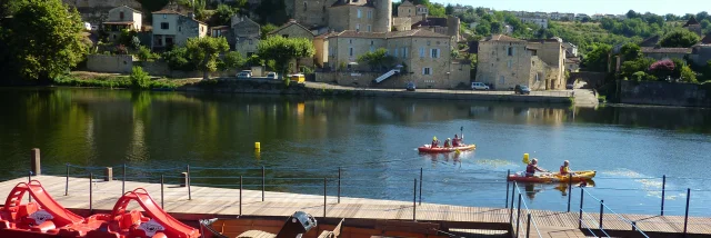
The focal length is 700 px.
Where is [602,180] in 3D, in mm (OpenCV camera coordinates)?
(10050, 2507, 28406)

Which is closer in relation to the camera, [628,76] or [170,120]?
[170,120]

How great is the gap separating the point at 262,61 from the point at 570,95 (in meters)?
29.5

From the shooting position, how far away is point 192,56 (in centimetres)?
6838

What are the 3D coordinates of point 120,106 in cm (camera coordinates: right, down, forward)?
(-1730, -94, 5144)

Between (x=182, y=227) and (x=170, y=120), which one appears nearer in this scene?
(x=182, y=227)

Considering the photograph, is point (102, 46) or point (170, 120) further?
point (102, 46)

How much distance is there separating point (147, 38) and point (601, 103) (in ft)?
154

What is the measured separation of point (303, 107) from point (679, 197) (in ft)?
114

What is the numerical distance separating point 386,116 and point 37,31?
35.4 m

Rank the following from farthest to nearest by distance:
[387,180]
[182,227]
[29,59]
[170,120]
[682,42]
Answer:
[682,42] > [29,59] > [170,120] > [387,180] > [182,227]

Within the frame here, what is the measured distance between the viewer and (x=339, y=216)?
50.0 feet

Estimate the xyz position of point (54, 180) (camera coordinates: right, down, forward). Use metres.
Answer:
(-8.34, 1.71, 19.39)

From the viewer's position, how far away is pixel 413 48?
224 feet

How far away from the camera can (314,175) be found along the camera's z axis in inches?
1072

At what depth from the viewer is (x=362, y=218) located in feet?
49.1

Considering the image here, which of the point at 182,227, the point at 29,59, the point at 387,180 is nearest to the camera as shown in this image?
the point at 182,227

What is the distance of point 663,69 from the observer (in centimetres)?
6550

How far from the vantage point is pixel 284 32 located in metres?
73.0

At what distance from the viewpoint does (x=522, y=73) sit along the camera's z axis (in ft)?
223

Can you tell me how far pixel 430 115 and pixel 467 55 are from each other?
26.9 meters

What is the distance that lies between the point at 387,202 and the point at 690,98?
5634 cm

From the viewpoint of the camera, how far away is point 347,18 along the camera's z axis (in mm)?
77188
